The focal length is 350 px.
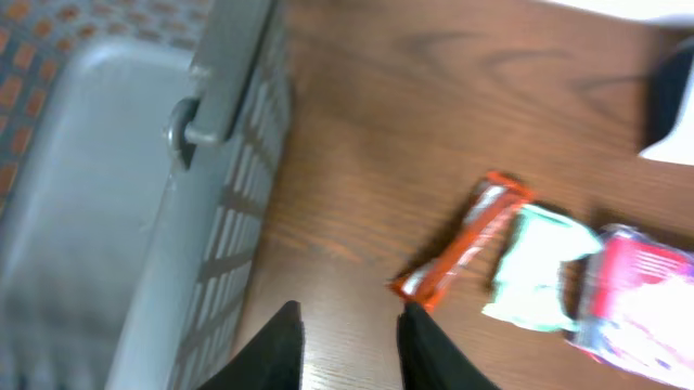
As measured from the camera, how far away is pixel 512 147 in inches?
15.40

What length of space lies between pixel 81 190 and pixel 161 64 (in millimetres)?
150

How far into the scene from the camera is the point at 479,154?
1.276 ft

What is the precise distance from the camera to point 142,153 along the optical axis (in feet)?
1.153

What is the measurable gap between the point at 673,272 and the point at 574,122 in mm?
177

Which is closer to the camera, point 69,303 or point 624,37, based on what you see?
point 69,303

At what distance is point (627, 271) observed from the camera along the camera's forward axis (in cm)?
31.9

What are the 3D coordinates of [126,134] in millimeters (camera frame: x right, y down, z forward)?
(-226, -62, 353)

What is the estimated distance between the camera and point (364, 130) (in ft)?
1.274

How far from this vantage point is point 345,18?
0.406 m

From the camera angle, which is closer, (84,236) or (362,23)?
(84,236)

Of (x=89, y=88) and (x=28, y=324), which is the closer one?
(x=28, y=324)

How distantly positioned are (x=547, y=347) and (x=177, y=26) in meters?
0.493

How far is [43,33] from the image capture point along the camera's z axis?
31.5 cm

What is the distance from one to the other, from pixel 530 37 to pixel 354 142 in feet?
0.806

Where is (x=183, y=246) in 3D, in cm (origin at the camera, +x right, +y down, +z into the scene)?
(-6.7, 2.0, 14.1)

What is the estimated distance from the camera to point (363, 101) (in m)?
0.393

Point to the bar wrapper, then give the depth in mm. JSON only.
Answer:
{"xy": [461, 251], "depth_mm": 338}
